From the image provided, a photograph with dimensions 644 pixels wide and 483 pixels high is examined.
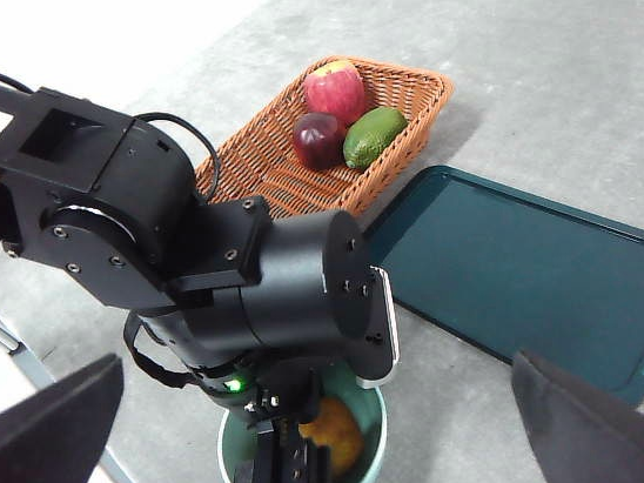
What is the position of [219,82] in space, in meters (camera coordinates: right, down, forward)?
(-0.159, -0.245, 0.819)

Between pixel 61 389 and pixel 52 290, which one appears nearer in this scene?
pixel 61 389

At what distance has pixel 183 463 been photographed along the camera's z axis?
429mm

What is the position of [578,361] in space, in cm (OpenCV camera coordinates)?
(18.9, 8.8, 39.4)

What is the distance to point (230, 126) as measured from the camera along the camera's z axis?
2.406ft

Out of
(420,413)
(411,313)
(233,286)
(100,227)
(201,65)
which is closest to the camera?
(100,227)

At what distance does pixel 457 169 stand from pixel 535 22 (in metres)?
0.28

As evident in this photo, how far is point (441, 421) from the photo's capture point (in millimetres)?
397

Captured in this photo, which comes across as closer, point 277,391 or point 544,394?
point 544,394

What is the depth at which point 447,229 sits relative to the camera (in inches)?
19.99

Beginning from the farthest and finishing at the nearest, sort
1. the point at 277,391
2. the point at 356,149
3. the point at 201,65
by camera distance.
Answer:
1. the point at 201,65
2. the point at 356,149
3. the point at 277,391

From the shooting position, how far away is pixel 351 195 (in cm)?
49.1

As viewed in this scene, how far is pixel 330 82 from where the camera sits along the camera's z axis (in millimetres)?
593

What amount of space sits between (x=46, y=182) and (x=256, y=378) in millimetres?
150

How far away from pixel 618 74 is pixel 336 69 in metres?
0.31

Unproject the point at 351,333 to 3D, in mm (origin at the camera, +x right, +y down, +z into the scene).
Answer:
(14, 43, 246)

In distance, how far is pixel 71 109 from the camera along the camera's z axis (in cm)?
22.4

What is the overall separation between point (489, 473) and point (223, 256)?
257mm

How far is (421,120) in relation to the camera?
1.741 feet

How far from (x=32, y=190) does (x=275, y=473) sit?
0.20 m

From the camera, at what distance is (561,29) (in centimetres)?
67.1

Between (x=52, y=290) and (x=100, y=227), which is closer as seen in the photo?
(x=100, y=227)

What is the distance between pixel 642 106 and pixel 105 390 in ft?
1.97
